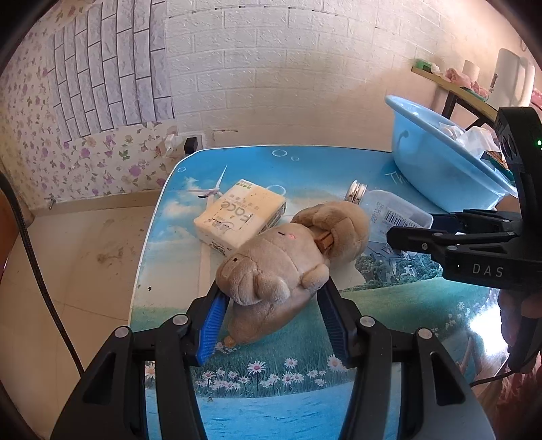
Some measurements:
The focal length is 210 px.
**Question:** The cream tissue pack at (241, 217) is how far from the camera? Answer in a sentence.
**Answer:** The estimated depth of the cream tissue pack at (241, 217) from the camera is 0.152 m.

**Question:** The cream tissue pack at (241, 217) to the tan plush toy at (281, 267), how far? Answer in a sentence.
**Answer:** Measured in 3D, the distance from the cream tissue pack at (241, 217) to the tan plush toy at (281, 267) is 0.070 m.

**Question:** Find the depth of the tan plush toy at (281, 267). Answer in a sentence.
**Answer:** Looking through the camera, the tan plush toy at (281, 267) is about 0.093 m away.

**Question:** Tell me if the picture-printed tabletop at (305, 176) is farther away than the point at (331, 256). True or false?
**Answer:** True.

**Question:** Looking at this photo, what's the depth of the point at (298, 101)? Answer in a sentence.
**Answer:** Measured from the camera, the point at (298, 101) is 0.635 m away.

